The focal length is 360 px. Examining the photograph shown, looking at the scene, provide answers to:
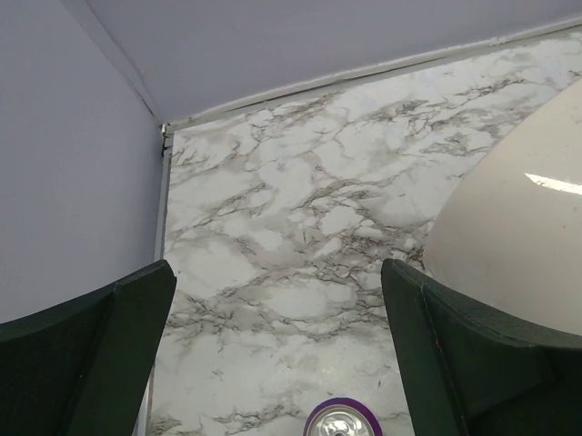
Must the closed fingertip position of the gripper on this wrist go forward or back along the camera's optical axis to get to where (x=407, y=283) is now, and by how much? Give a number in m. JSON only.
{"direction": "back", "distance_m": 0.034}

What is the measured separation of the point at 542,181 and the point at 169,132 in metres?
0.616

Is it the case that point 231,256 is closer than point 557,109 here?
No

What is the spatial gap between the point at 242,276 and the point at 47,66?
354 mm

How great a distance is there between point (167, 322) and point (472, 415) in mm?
459

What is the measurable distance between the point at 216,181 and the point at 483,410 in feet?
1.763

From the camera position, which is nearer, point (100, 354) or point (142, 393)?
point (100, 354)

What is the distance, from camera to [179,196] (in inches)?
22.56

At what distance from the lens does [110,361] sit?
9.9 centimetres

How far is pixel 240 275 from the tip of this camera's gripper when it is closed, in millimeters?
345

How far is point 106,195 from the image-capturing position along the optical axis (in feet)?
1.620

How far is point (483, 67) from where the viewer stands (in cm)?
56.2

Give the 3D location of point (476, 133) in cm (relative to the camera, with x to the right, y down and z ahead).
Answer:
(26.2, -12.9, 50.7)

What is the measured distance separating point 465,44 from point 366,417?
1.969 ft

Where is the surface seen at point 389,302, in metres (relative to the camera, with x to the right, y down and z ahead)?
(0.037, 0.031, 0.138)

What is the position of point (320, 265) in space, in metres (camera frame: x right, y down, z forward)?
(0.034, 0.056, 0.465)

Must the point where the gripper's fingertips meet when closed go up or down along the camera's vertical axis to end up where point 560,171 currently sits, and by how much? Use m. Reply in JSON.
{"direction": "up", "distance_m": 0.049}

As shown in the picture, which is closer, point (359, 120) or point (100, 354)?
point (100, 354)

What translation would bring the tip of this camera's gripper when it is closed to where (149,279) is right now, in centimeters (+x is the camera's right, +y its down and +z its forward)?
(-4.4, 0.2, -2.3)

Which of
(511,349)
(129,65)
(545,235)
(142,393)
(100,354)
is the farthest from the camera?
(129,65)

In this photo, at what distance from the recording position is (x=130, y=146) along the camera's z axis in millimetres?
574

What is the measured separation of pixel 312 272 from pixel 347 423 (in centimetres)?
21.0

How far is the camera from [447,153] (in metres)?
0.502

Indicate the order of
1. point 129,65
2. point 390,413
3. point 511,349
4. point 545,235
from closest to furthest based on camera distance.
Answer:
point 511,349 < point 545,235 < point 390,413 < point 129,65

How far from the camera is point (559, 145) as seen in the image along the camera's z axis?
20.9 centimetres

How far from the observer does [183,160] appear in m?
0.611

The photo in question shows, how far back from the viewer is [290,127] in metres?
0.592
